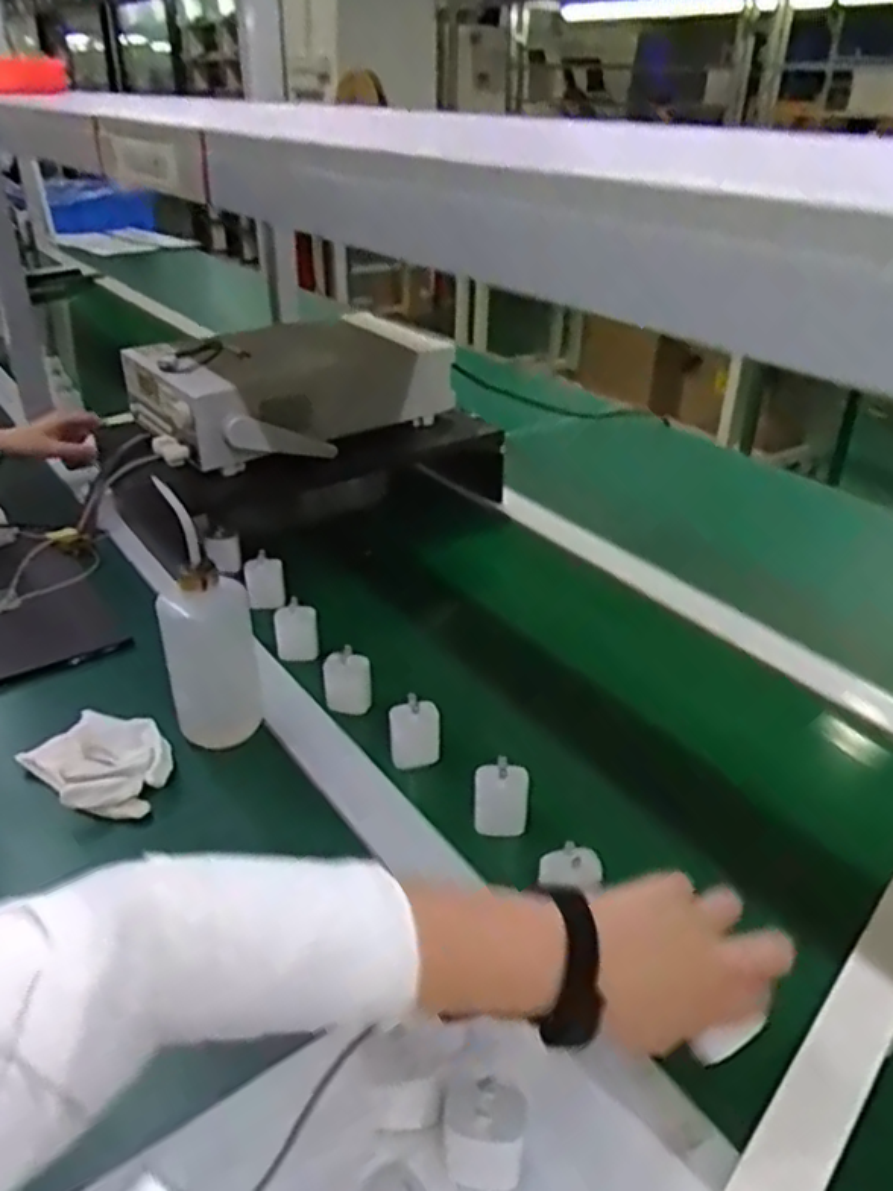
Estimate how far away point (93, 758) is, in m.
0.719
